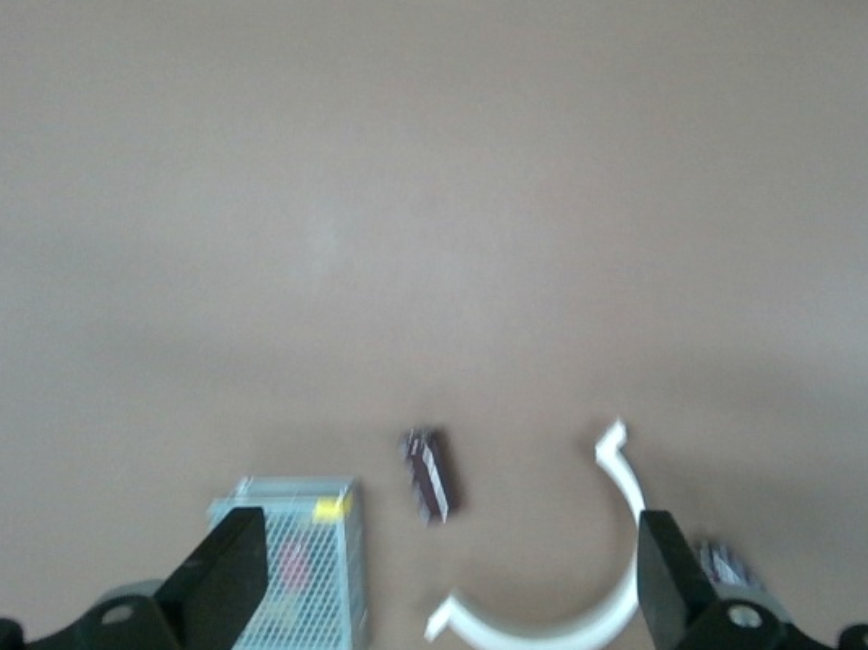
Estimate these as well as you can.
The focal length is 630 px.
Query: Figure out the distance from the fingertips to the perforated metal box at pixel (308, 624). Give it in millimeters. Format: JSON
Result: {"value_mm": 341}
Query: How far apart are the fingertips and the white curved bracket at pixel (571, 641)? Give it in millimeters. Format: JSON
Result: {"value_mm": 319}
